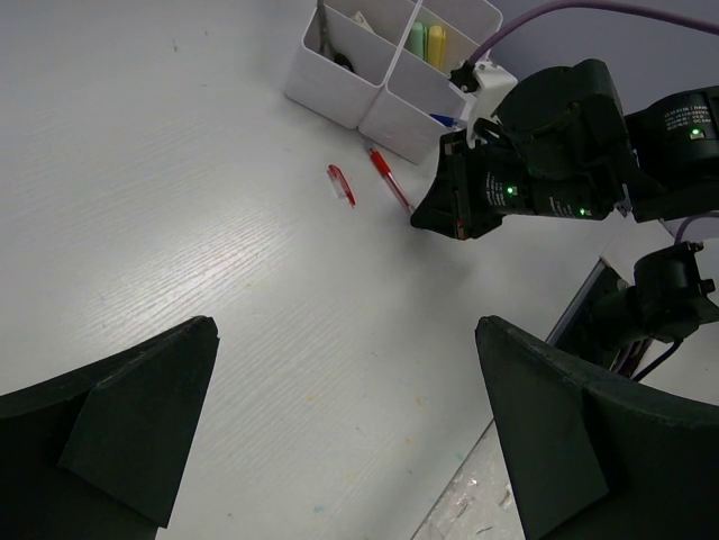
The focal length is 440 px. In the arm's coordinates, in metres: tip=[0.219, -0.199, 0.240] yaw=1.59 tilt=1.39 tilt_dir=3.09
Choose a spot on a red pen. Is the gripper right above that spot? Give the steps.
Red pen: at (375, 156)
Going straight down, the gripper lands at: (237, 427)
Error right in the picture ~ 0.116 m
Error up in the picture ~ 0.303 m
Picture right, in the arm's axes = (cos(yaw), sin(yaw)) = (cos(1.59), sin(1.59)) = (-0.019, 1.000)
Picture up, in the arm's axes = (-sin(yaw), cos(yaw)) = (-1.000, -0.019)
Move = error right * picture right + error up * picture up = 0.116 * (-0.019, 1.000) + 0.303 * (-1.000, -0.019) = (-0.305, 0.110) m
New position = tip + move = (0.219, -0.199) + (-0.305, 0.110) = (-0.086, -0.089) m
Length of the move = sqrt((-0.305)**2 + 0.110**2) = 0.324 m
Lined up (within 0.02 m)? 0.324 >= 0.02, so no
